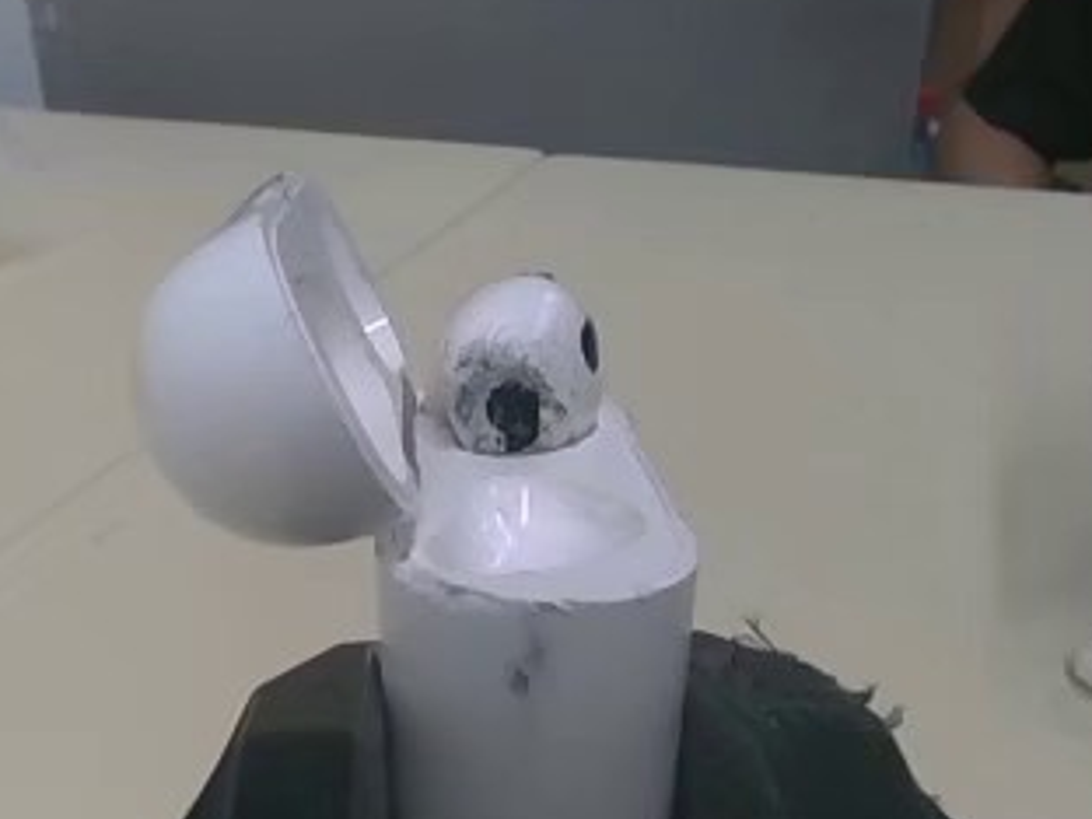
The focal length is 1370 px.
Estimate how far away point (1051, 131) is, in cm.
89.9
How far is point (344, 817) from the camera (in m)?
0.071
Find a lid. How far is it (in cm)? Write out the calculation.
Position in the image: (271, 372)
Endpoints: (203, 249), (347, 537)
Size in pixels = √((347 − 203)² + (537 − 249)²) = 322 px
Actual size ≈ 2.0 cm
Distance from the camera = focal length × actual size / size in pixels = 1370 × 2.0 / 322 = 8.5 cm
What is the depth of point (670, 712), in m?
0.085
